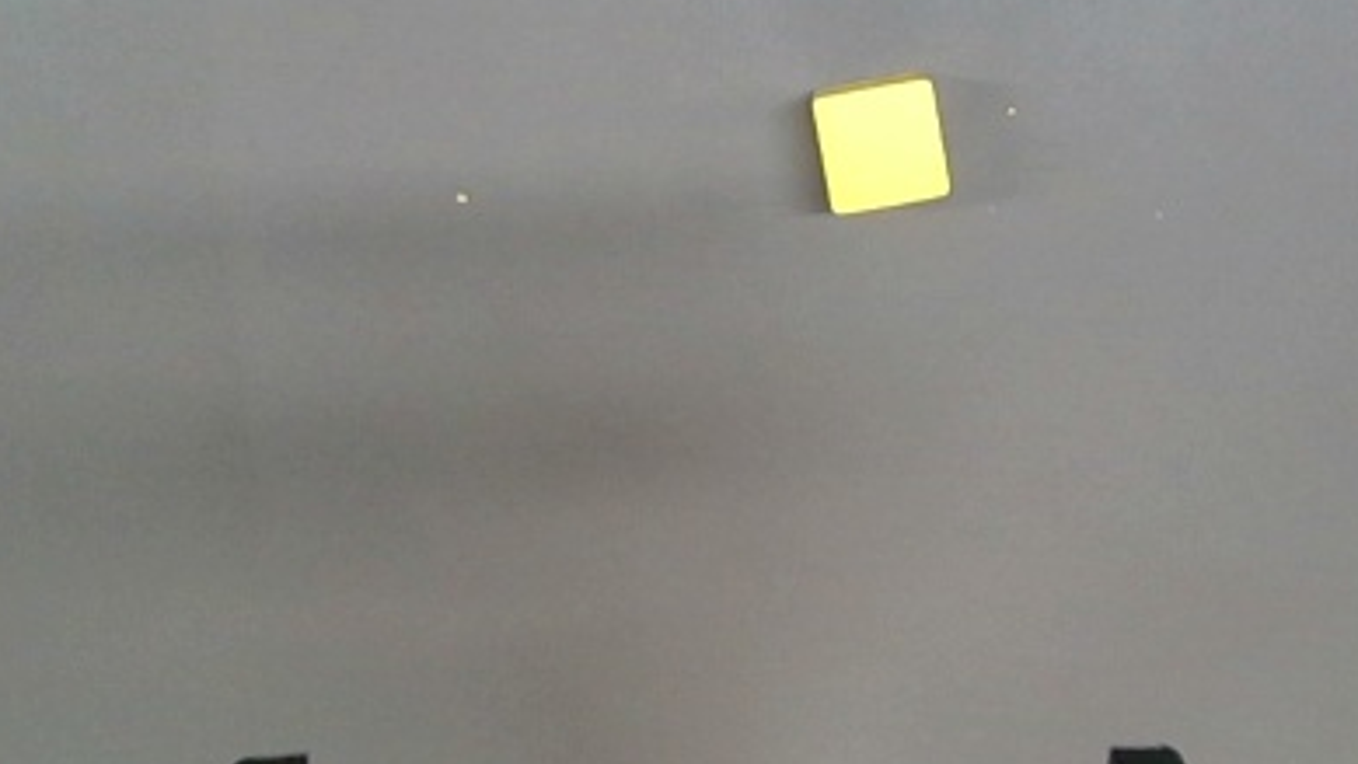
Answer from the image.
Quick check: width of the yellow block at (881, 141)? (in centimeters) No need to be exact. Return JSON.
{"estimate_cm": 5}
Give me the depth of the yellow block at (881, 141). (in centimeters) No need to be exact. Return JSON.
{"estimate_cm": 55}
